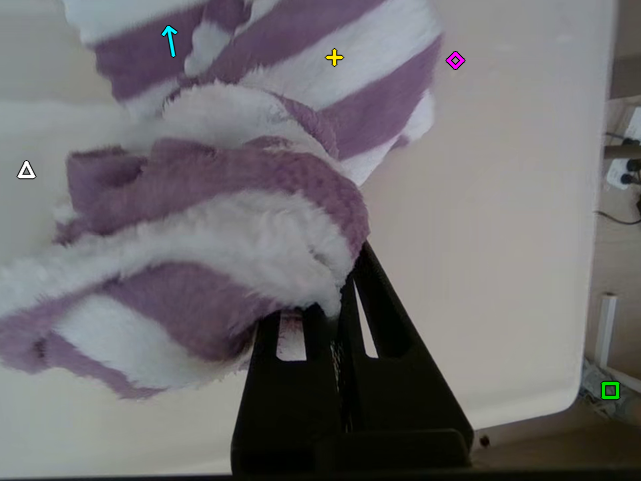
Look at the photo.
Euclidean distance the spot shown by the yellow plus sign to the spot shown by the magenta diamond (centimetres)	9
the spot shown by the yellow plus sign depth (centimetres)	17
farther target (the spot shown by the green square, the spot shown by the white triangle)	spot shown by the green square
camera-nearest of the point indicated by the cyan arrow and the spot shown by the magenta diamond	point indicated by the cyan arrow
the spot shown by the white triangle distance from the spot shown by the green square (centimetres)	161
